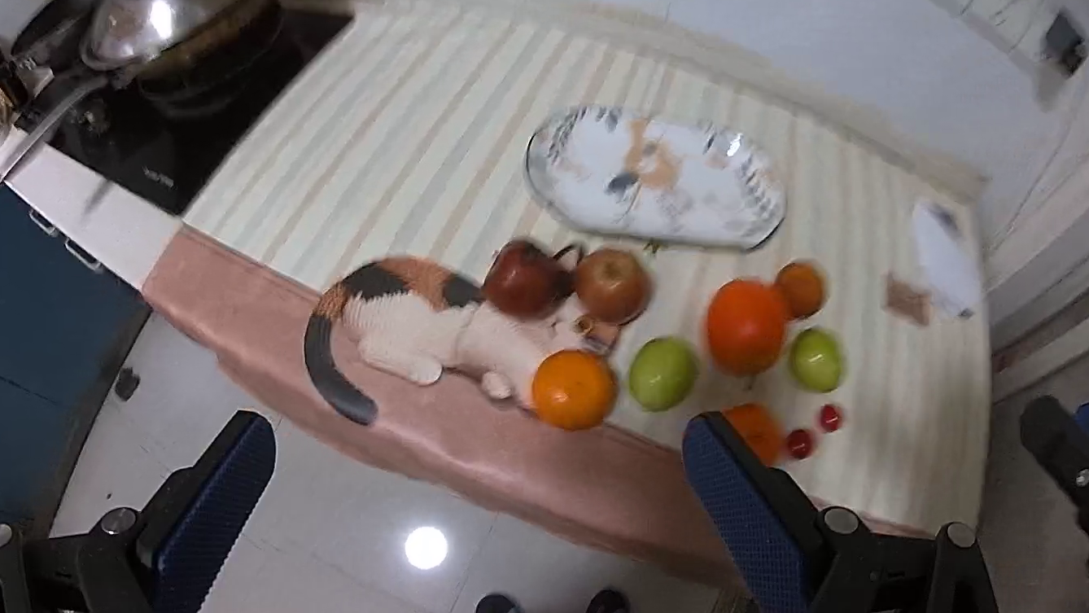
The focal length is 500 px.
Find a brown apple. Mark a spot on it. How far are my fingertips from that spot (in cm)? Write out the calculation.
Where the fingertips would meet: at (475, 397), depth: about 13.1 cm
Brown apple: at (610, 279), depth: about 38.5 cm
Ahead = object depth - fingertip depth = 38.5 - 13.1 = 25.4 cm
Right of the fingertips: about 10.6 cm
Down from the fingertips: about -2.5 cm
Straight-line distance = sqrt(ahead^2 + right^2 + down^2) = sqrt(25.4^2 + 10.6^2 + (-2.5)^2) = 27.6 cm
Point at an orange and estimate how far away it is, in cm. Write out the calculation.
Position in the image: (575, 386)
Edge pixels: (531, 389), (616, 389)
Size in pixels = 616 - 531 = 85 px
True size: about 6.5 cm
Depth = focal length * true size / size in pixels = 500 * 6.5 / 85 = 38.2 cm
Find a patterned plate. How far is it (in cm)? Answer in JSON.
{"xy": [610, 169], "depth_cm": 49.7}
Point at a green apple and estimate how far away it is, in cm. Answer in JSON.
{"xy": [665, 368], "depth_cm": 35.5}
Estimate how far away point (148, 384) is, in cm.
120.7
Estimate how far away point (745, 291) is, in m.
0.367
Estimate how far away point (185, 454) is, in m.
1.113
